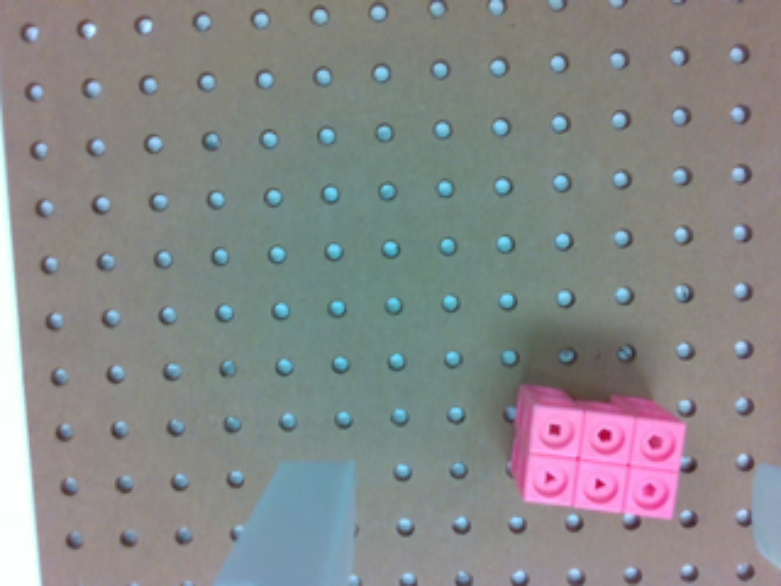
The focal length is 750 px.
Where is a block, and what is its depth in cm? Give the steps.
Location: (601, 484)
Edge pixels: (578, 484), (626, 489)
Size in pixels = √((626 - 578)² + (489 - 484)²) = 48 px
Actual size ≈ 1.9 cm
Depth = focal length × actual size / size in pixels = 750 × 1.9 / 48 = 29.7 cm
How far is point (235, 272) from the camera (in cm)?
33.3
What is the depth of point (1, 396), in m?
0.34
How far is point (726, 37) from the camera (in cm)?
31.9
